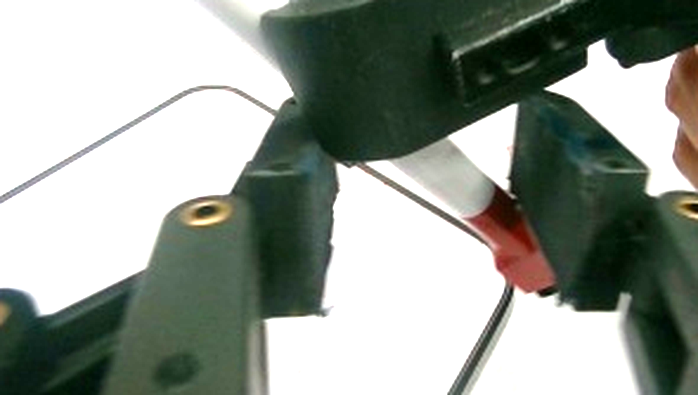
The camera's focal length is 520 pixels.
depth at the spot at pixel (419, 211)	31.3 centimetres
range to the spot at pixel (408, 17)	8.8 centimetres
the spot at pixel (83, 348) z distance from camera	7.2 centimetres
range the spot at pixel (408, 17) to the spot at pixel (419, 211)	23.0 centimetres
